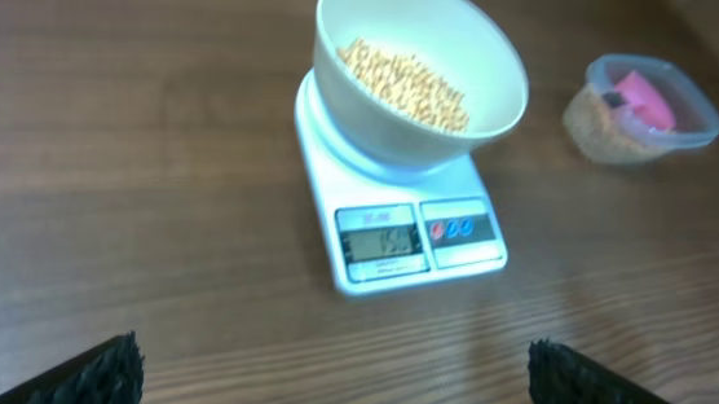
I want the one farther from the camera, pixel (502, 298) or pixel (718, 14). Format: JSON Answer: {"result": "pixel (718, 14)"}
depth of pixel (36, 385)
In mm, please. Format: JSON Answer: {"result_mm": 66}
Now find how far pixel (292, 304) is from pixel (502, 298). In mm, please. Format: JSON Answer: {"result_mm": 173}
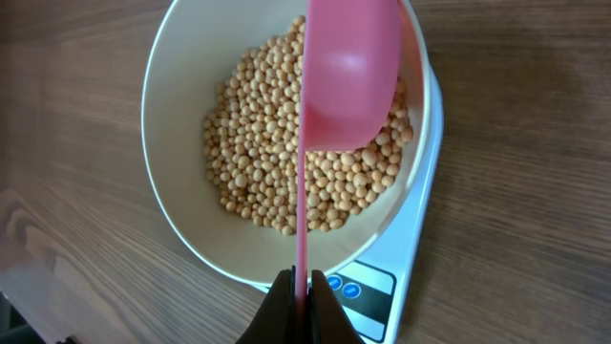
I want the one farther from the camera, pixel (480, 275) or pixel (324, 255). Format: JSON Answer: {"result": "pixel (480, 275)"}
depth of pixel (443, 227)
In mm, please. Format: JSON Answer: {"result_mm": 201}
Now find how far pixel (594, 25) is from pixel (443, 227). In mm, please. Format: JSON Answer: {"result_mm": 133}
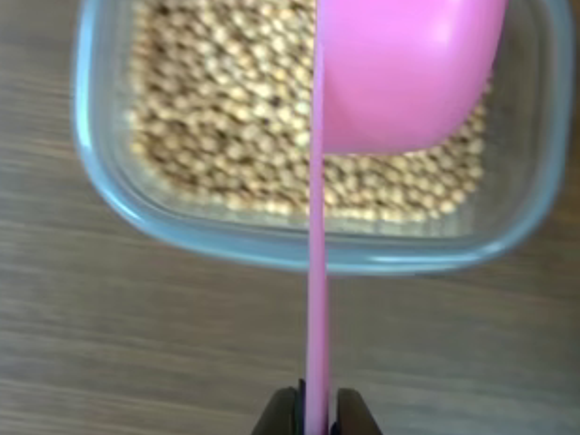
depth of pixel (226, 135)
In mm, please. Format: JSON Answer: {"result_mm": 233}
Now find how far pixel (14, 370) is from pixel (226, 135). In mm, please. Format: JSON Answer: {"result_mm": 132}
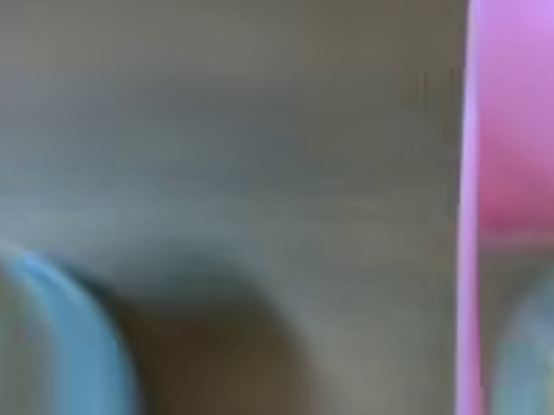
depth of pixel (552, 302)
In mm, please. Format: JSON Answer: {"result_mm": 257}
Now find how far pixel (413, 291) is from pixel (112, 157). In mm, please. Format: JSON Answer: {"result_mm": 156}
